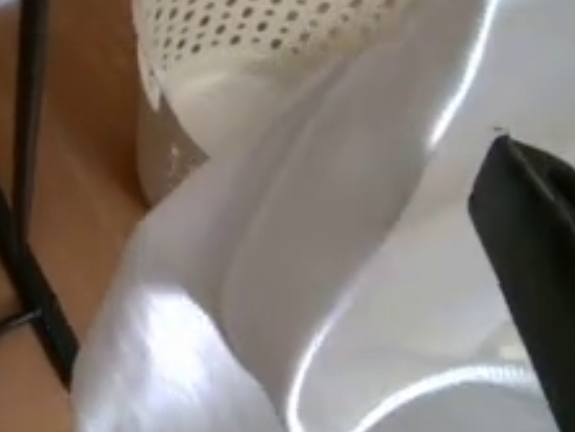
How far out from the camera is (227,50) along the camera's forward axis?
1.238m

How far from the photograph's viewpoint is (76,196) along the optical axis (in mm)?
1179

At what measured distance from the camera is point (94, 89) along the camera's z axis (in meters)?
1.257

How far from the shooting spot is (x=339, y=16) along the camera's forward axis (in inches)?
46.85

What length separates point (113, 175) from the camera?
1209 mm

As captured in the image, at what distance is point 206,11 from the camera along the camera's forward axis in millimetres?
1130

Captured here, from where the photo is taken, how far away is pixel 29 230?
1138 mm

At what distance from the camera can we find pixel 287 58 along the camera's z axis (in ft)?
4.152
